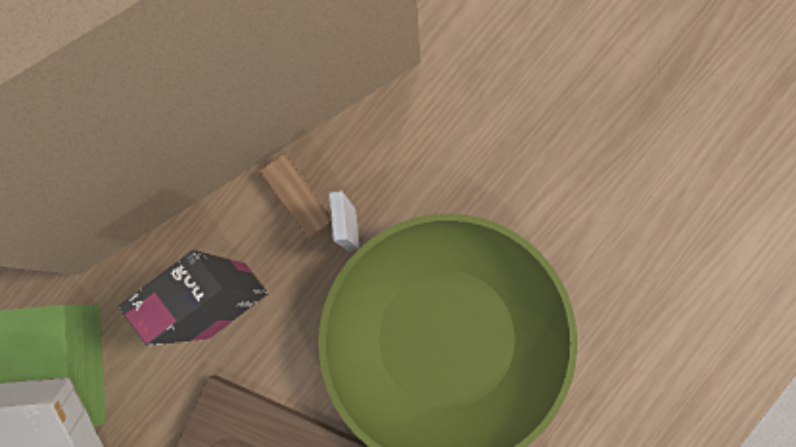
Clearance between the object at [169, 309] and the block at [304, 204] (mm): 41
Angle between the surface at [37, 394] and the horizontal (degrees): 55
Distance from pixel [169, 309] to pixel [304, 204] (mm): 108
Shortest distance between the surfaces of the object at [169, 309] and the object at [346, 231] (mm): 56
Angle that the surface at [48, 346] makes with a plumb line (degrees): 90
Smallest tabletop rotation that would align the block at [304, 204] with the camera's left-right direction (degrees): 54
